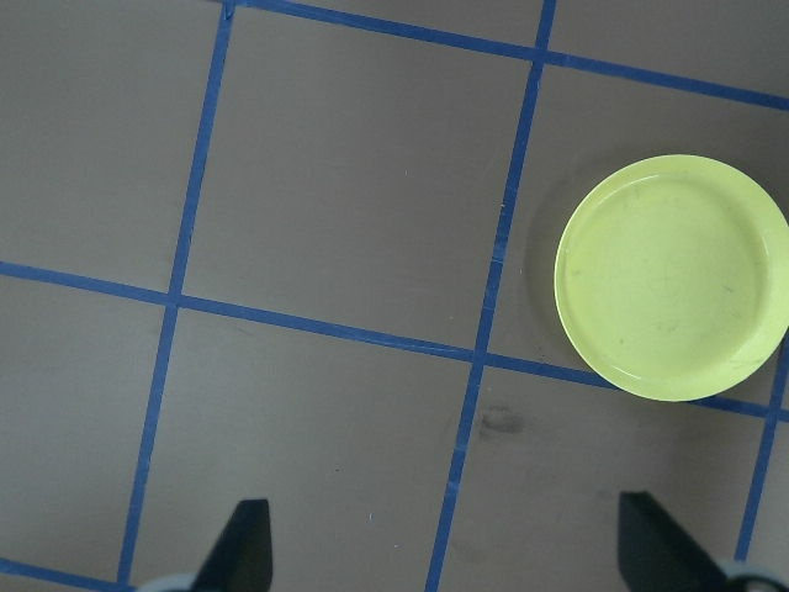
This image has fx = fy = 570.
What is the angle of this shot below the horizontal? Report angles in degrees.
87
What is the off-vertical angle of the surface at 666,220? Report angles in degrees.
89
